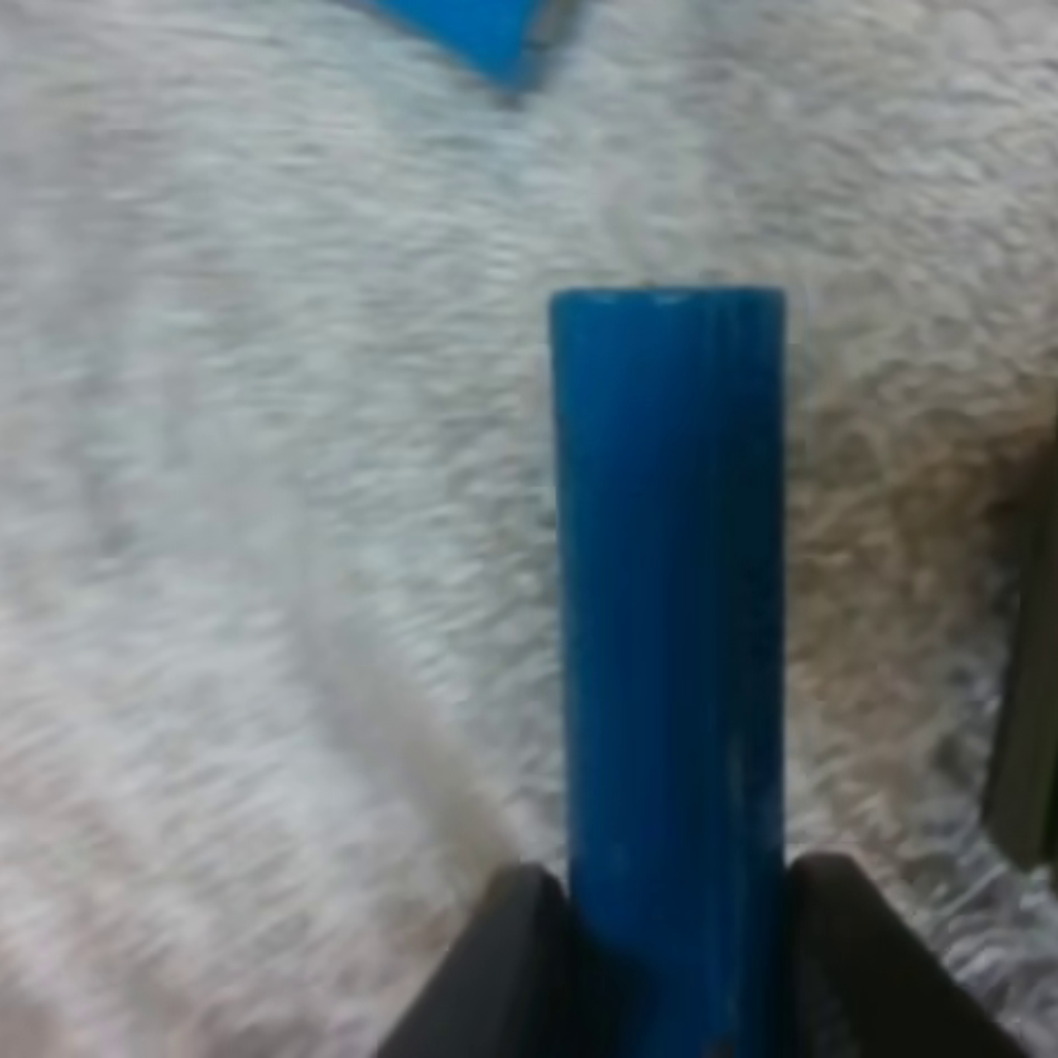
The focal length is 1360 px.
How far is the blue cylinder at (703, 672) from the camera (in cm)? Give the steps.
True span: about 1.4 cm
Endpoints: (565, 672), (782, 672)
Span in pixels = 782 - 565 = 217 px
Distance from the camera = focal length * true span / span in pixels = 1360 * 1.4 / 217 = 8.8 cm
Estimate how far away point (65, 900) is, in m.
0.148
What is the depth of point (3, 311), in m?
0.133
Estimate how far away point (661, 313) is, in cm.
8.3
